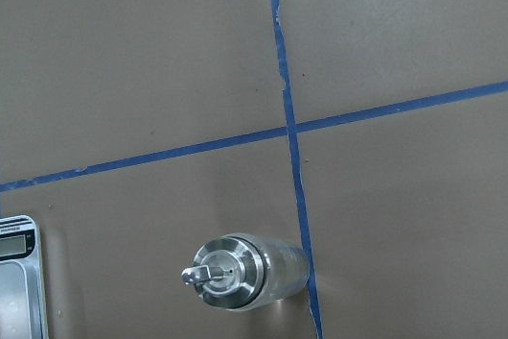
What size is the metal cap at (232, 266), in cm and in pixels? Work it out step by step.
True size ≈ 5.2 cm
Edges: (202, 299), (253, 246)
Apparent size = √((253 − 202)² + (299 − 246)²) = 74 px
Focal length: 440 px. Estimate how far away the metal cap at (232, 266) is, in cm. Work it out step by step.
Distance from the camera = focal length × true size ÷ apparent size = 440 × 5.2 ÷ 74 = 30.9 cm
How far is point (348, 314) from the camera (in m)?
0.456
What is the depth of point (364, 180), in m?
0.461
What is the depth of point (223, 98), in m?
0.505
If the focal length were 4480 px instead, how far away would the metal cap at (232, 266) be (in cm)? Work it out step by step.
Distance from the camera = focal length × true size ÷ apparent size = 4480 × 5.2 ÷ 74 = 314.8 cm
